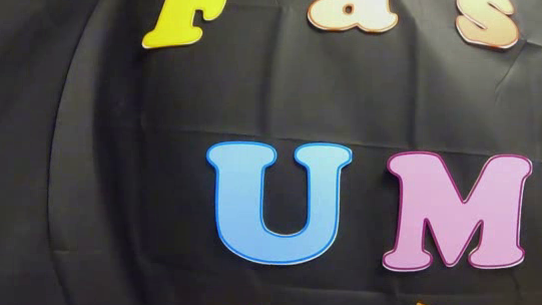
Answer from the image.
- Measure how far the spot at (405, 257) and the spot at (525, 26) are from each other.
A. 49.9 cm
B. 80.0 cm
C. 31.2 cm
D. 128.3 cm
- B
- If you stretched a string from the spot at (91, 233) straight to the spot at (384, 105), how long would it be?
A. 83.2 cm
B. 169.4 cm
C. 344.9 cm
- A
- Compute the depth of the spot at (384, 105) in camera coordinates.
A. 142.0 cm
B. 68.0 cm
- B
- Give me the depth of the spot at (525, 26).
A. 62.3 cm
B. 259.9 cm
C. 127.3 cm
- A
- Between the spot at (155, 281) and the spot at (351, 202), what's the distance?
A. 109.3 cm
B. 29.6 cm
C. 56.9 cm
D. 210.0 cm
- C
